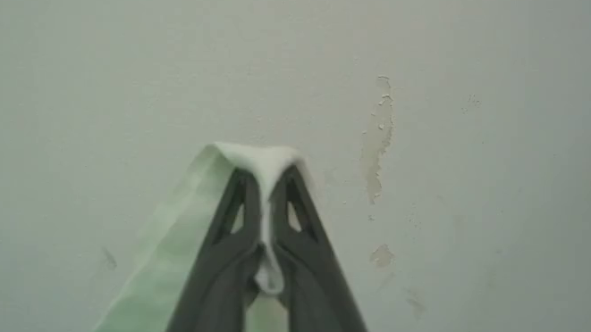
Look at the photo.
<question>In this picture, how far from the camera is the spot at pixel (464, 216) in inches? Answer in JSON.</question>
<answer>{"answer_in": 12.9}</answer>
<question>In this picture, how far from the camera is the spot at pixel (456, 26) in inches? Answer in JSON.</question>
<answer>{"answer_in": 12.8}</answer>
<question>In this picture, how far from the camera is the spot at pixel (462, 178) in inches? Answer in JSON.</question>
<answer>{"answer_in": 12.8}</answer>
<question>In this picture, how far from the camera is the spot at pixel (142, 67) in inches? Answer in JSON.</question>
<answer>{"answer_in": 9.8}</answer>
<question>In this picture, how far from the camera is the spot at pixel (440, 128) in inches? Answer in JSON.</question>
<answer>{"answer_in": 12.5}</answer>
